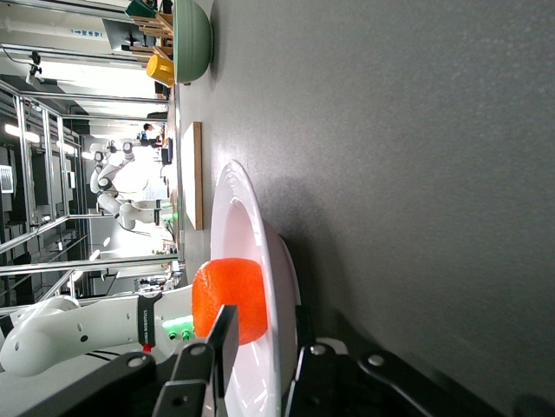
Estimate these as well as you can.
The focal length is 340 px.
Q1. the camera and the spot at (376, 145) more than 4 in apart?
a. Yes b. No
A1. a

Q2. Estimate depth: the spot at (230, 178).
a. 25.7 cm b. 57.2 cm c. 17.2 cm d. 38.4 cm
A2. a

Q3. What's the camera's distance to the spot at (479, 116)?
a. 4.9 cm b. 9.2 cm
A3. b

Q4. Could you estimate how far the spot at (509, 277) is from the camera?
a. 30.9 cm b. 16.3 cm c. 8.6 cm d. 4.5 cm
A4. c

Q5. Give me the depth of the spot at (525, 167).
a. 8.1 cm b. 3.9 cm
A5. a

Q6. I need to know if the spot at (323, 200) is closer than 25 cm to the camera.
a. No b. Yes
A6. b

